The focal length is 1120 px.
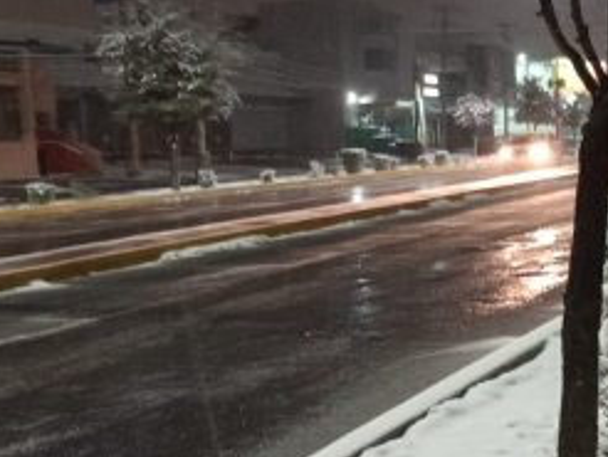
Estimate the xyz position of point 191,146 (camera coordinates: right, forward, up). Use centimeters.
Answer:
(-636, 6533, 468)

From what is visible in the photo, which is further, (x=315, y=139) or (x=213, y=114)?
(x=315, y=139)

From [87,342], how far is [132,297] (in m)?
2.75

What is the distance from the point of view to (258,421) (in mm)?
6926

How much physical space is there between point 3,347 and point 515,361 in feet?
15.0

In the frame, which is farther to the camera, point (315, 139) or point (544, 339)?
point (315, 139)

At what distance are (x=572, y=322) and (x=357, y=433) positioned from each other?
2.55 m

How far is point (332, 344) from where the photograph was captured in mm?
9394

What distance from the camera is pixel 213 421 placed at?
6.99m

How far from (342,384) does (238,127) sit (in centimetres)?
6299

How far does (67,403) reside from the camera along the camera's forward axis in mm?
7686

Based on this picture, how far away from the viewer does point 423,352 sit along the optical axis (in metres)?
8.92

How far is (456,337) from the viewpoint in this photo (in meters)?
9.55

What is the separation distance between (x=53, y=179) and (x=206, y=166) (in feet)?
19.3

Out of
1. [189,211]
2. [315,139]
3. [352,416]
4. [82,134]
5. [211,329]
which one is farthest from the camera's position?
[315,139]

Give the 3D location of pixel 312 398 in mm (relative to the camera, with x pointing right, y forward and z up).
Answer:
(63, 7447, -1124)

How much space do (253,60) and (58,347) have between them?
59.2m

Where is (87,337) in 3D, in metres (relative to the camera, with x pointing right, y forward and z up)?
(-1.91, 10.28, -0.97)

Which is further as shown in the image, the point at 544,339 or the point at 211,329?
the point at 211,329

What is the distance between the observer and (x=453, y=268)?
572 inches

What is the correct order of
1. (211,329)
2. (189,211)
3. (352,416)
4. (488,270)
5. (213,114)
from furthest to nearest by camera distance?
(213,114) > (189,211) > (488,270) > (211,329) > (352,416)

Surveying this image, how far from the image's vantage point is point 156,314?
1142 cm

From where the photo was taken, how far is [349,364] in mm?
8534
